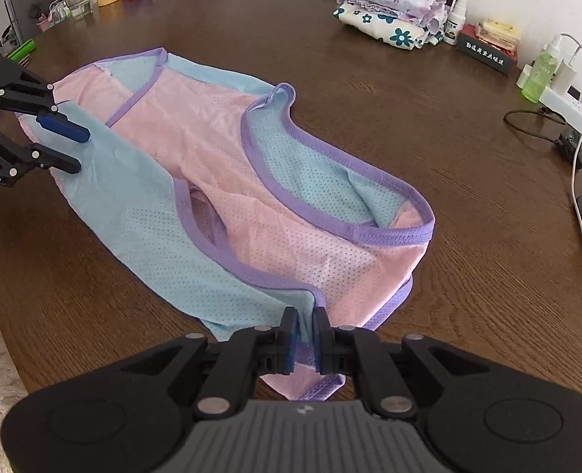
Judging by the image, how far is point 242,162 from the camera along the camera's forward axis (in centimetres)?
24.3

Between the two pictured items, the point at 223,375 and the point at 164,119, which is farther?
the point at 164,119

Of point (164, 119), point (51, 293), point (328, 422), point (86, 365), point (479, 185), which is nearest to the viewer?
point (328, 422)

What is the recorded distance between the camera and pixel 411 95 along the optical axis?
0.31m

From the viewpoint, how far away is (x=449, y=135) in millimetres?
276

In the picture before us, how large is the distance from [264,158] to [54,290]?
200 millimetres

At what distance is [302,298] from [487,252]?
0.510 feet

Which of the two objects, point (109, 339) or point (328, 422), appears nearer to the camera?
point (328, 422)

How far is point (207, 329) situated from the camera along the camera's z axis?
0.582ft

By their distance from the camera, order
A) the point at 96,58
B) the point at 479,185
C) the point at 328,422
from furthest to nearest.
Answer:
the point at 96,58 → the point at 479,185 → the point at 328,422

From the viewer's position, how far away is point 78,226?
21.5 cm

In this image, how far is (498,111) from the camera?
31.2cm

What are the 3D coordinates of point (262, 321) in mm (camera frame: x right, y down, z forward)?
(-15, 44, 158)

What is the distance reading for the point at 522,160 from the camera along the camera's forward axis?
266 mm

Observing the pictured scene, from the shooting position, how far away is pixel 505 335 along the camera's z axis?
173 mm

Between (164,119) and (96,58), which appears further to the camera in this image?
(96,58)

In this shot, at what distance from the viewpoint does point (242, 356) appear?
79 millimetres

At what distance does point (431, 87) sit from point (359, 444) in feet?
1.28

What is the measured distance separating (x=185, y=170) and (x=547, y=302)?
314 millimetres

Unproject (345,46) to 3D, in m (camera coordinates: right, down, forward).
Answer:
(0.072, -0.262, 0.368)

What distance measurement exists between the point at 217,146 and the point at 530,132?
0.38 meters

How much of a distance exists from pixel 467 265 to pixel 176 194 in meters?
0.22

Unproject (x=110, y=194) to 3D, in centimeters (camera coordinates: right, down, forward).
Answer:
(-14.8, -3.4, 22.3)
